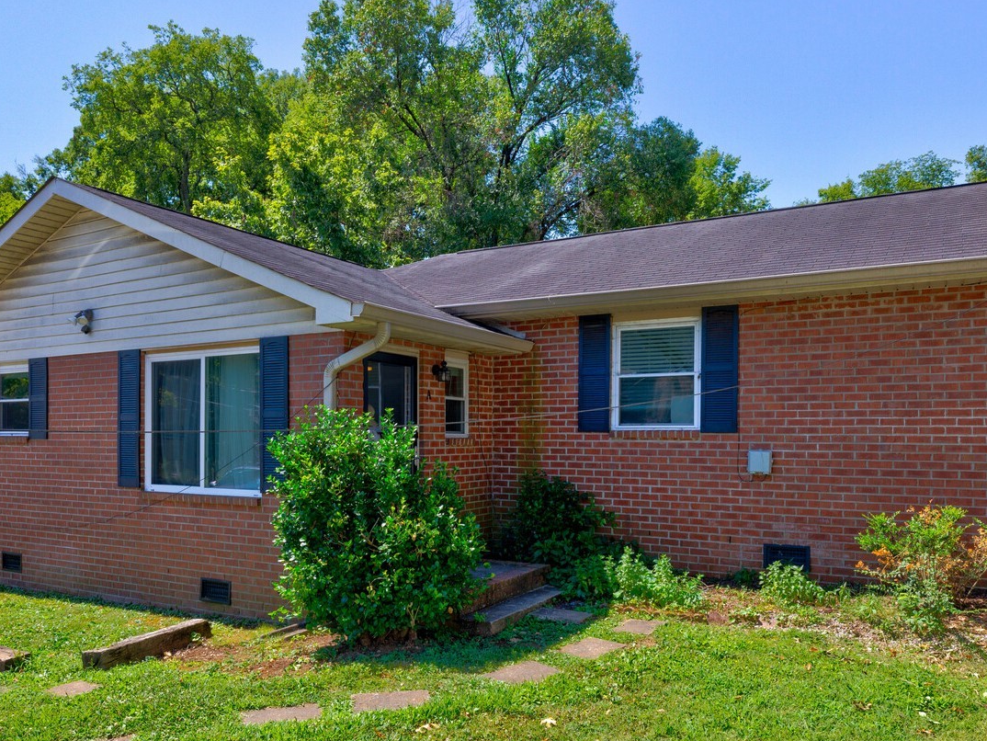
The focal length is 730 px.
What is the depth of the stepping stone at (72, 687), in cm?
504.7
